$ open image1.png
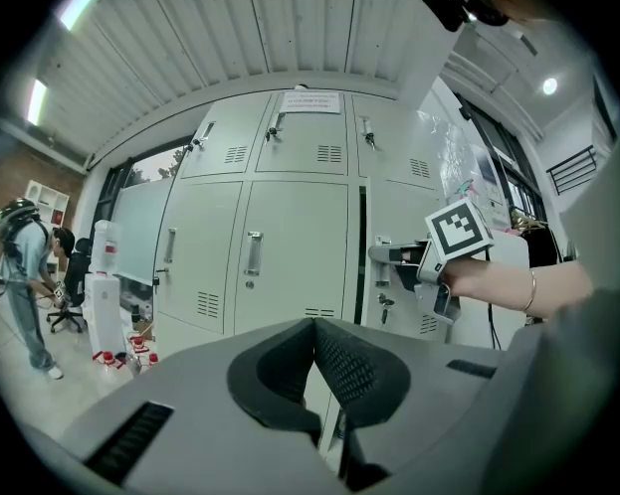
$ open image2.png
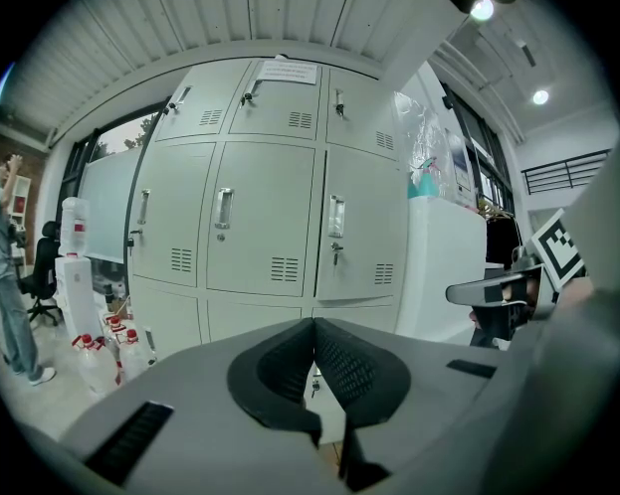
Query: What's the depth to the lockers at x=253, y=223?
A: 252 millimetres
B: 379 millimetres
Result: B
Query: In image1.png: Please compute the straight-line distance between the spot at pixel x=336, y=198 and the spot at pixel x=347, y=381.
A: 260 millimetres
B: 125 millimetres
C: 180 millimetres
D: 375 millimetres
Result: D
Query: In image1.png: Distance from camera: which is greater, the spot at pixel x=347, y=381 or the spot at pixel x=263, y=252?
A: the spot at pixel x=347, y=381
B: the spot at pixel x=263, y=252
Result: B
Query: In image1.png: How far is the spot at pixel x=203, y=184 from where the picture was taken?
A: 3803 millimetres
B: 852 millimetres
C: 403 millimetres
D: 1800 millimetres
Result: C
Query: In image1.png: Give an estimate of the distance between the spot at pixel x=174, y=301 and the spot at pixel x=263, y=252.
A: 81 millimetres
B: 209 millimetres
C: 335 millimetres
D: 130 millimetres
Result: C
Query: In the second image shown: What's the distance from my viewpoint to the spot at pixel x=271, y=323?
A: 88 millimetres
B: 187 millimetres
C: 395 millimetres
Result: C
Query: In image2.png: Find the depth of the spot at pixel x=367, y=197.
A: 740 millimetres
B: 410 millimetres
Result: B
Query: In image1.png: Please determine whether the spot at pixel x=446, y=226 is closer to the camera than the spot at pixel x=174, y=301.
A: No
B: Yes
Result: B
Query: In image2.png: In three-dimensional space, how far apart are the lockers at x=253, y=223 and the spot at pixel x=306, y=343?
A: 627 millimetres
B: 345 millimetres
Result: B
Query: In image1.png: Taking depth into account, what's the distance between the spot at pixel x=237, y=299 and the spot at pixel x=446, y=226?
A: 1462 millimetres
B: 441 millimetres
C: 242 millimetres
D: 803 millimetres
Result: B
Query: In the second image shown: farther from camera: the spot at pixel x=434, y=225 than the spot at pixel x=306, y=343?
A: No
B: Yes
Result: B
